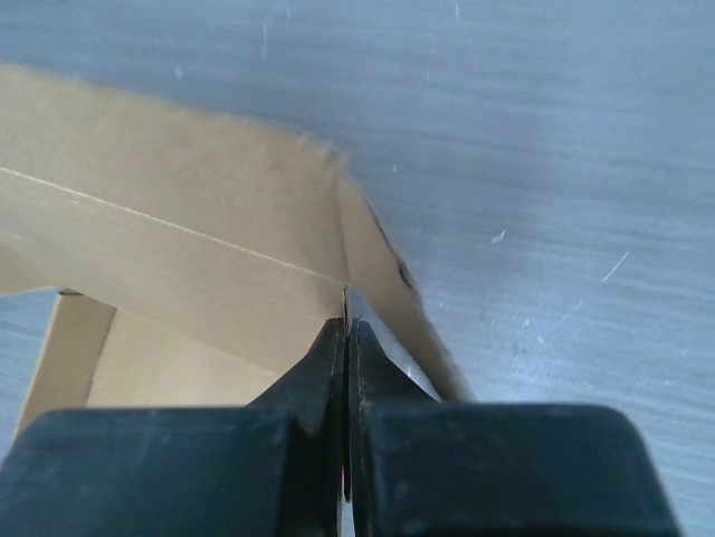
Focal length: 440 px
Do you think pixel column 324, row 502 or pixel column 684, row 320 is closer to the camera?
pixel column 324, row 502

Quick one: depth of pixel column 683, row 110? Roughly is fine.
approximately 34cm

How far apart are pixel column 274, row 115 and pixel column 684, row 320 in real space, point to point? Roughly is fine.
approximately 37cm

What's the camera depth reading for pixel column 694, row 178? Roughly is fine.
approximately 33cm

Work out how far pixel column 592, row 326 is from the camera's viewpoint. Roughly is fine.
approximately 35cm

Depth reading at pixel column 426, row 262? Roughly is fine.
approximately 36cm

